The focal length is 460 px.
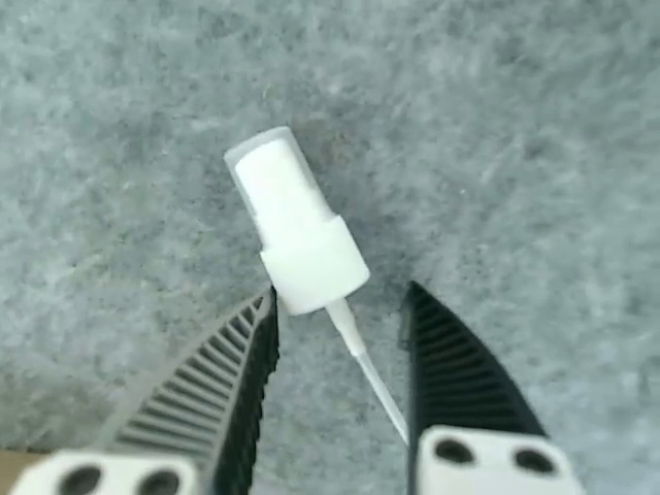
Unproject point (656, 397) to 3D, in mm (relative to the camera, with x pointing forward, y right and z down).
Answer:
(122, 86, 39)

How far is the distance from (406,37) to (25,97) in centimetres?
9.6

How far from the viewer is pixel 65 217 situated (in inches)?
5.08

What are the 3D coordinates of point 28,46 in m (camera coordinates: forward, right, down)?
(0.114, -0.074, -0.050)

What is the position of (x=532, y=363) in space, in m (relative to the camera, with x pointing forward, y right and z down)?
(0.125, 0.055, 0.030)

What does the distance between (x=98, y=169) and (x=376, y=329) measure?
3.38 inches

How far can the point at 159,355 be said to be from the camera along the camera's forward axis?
0.456 feet

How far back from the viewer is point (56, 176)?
12.5 centimetres

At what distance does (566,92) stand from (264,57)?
7.0 cm

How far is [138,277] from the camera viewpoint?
0.433 ft

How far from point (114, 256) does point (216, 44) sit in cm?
6.4

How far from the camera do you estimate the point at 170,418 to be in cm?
8.6

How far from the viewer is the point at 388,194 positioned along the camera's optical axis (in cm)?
11.6

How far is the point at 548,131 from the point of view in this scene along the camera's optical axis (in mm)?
109

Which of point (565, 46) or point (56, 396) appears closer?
point (565, 46)

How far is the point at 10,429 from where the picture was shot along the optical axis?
0.152 metres

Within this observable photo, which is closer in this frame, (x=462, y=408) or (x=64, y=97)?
(x=462, y=408)

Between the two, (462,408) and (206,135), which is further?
(206,135)

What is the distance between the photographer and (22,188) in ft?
0.416

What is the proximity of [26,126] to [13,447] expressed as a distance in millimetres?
107

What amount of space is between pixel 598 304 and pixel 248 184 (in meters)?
0.093
